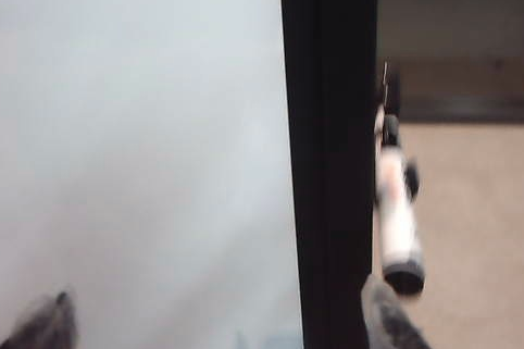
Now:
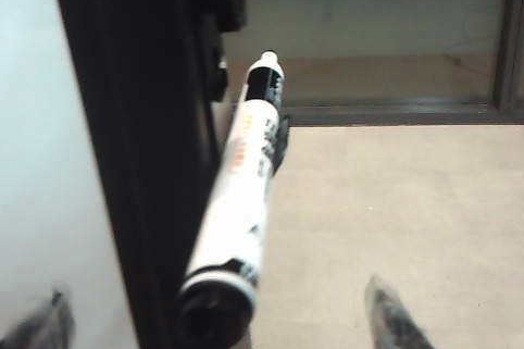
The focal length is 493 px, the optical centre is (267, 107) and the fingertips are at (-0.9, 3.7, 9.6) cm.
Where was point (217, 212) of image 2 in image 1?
[394, 228]
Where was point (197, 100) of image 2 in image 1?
[372, 164]
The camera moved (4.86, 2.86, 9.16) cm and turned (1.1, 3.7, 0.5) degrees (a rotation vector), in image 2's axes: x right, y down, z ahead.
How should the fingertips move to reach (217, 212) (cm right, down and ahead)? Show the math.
Same point in image 1: (394, 228)
Lens distortion: small
Corrected for the turn = (394, 228) rotated by (-1.1, -3.7, -0.5) degrees = (362, 235)
Parallax in x = 362 − 217 = 145 px
Pixels from centre = 362 − 267 = 95 px
Depth = (focal length × move right − pixels from centre × move ahead) / parallax = (493 × 4.86 − 95 × 9.16) / 145 = (2395.98 − 870.2) / 145 = 1525.78 / 145 = 10.5 cm
Right of the camera = (x − centre x) × depth / focal length = (217 − 267) × 10.5 / 493 = -1.1 cm
Down from the camera = (y − centre y) × depth / focal length = (212 − 107) × 10.5 / 493 = 2.2 cm
From the fingertips = (right, down, depth) − fingertips = (-1.1, 2.2, 10.5) − (-0.9, 3.7, 9.6) = (-0.2, -1.5, 0.9) cm
Between the fingers? no
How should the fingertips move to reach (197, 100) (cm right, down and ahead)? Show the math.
Same point in image 1: (372, 164)
Lens distortion: small
Corrected for the turn = (372, 164) rotated by (-1.1, -3.7, -0.5) degrees = (340, 172)
Parallax in x = 340 − 197 = 143 px
Pixels from centre = 340 − 267 = 73 px
Depth = (focal length × move right − pixels from centre × move ahead) / parallax = (493 × 4.86 − 73 × 9.16) / 143 = (2395.98 − 668.68) / 143 = 1727.3 / 143 = 12.1 cm
Right of the camera = (x − centre x) × depth / focal length = (197 − 267) × 12.1 / 493 = -1.7 cm
Down from the camera = (y − centre y) × depth / focal length = (100 − 107) × 12.1 / 493 = -0.2 cm
From the fingertips = (right, down, depth) − fingertips = (-1.7, -0.2, 12.1) − (-0.9, 3.7, 9.6) = (-0.8, -3.9, 2.5) cm
Between the fingers? no
